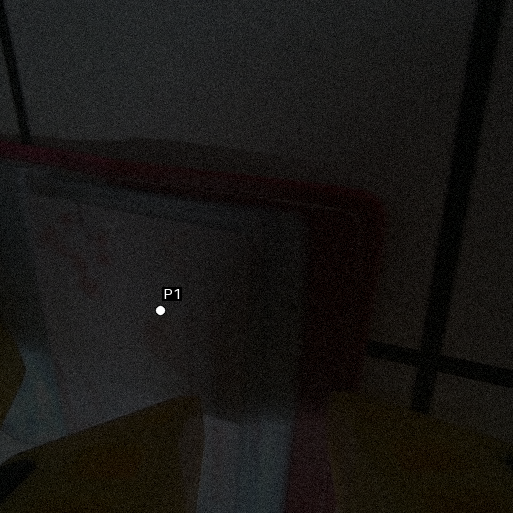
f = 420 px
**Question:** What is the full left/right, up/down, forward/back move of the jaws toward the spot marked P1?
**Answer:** Head 24 millimeters to the left, 18 millimeters up and 15 millimeters forward.

